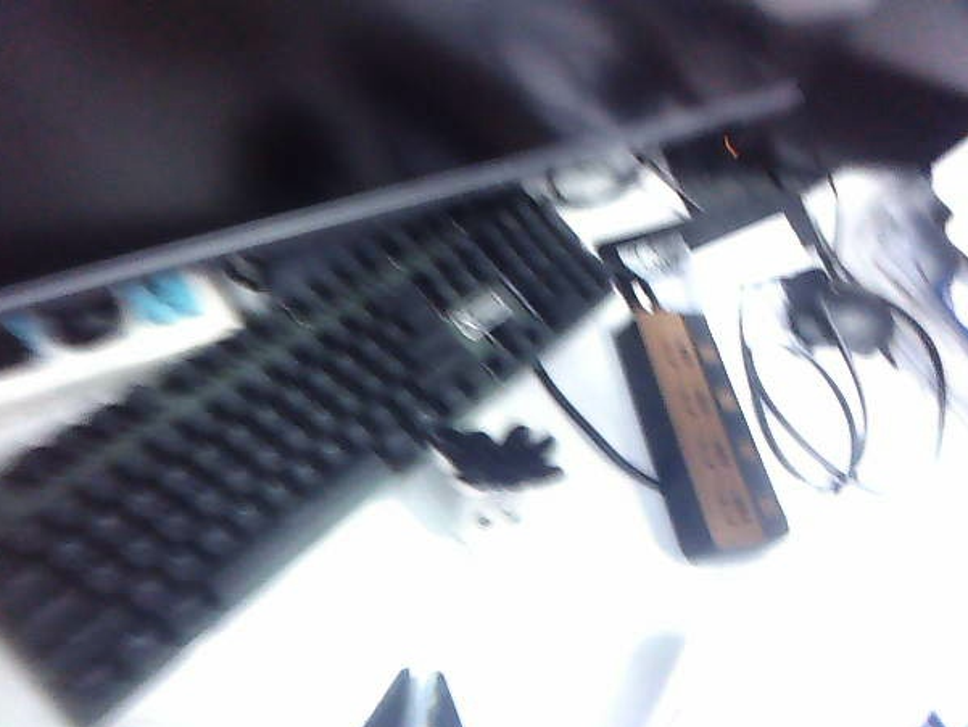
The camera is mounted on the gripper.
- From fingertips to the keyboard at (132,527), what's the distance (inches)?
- 12.3 in
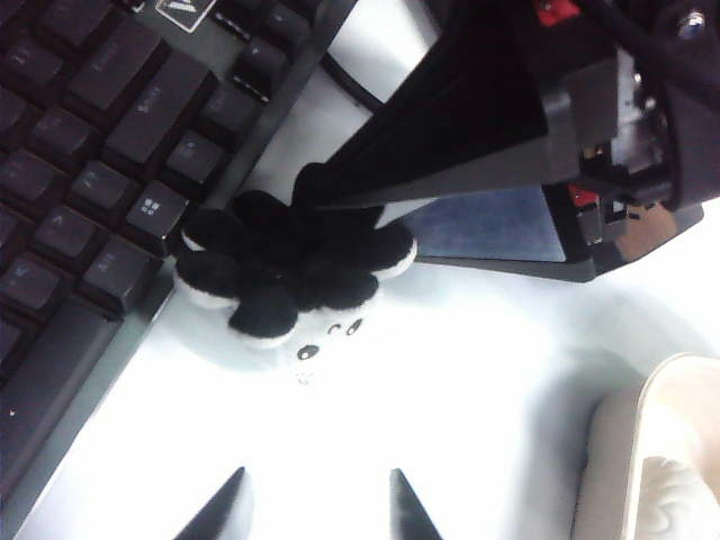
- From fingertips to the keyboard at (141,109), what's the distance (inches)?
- 5.6 in
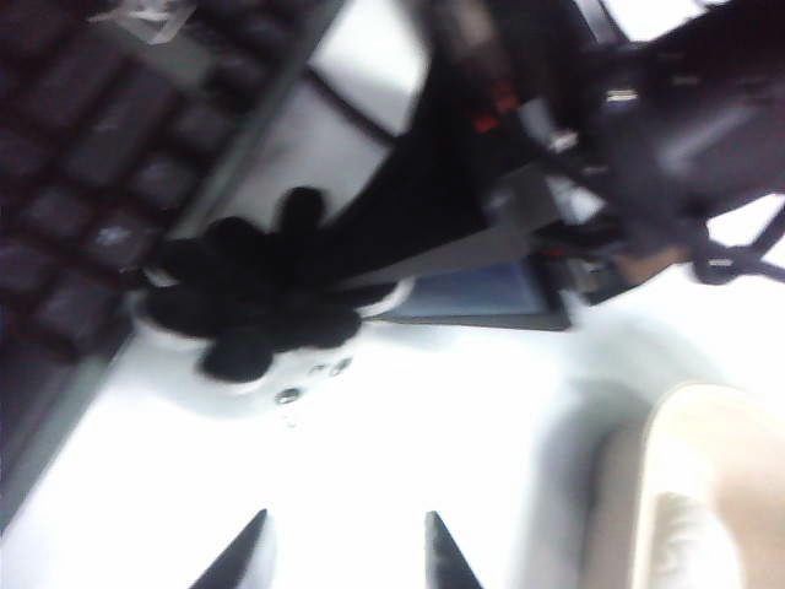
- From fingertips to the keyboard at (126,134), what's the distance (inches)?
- 5.7 in
